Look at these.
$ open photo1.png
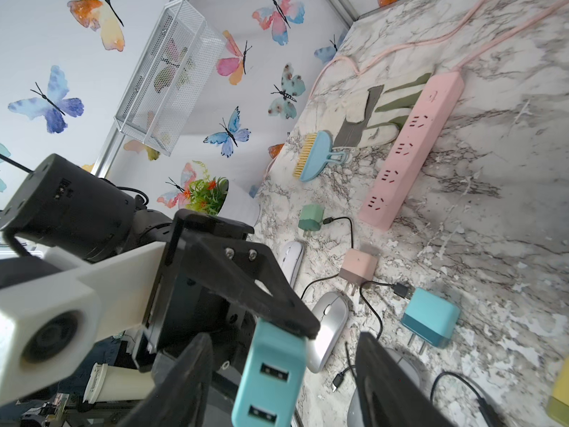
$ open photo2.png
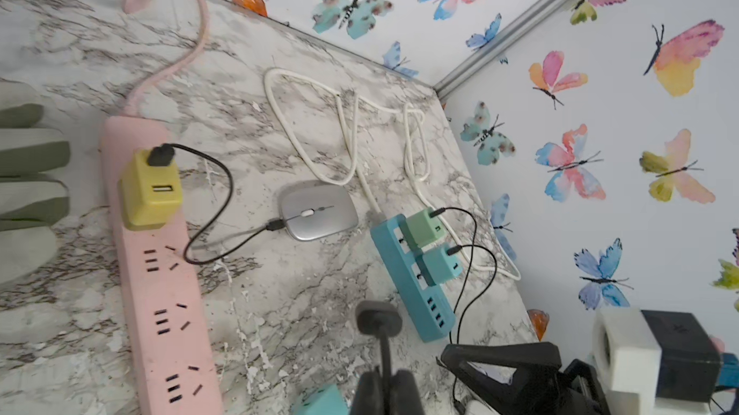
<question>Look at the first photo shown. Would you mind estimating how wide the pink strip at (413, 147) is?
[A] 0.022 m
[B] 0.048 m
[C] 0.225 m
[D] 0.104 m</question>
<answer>[B] 0.048 m</answer>
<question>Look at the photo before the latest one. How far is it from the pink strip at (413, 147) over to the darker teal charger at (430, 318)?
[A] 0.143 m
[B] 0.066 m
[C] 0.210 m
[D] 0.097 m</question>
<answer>[C] 0.210 m</answer>
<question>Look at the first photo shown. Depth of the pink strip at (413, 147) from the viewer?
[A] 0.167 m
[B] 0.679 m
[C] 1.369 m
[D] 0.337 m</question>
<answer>[D] 0.337 m</answer>
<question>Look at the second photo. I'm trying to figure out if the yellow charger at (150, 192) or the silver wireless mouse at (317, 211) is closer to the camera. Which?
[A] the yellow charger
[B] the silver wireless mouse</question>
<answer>[A] the yellow charger</answer>
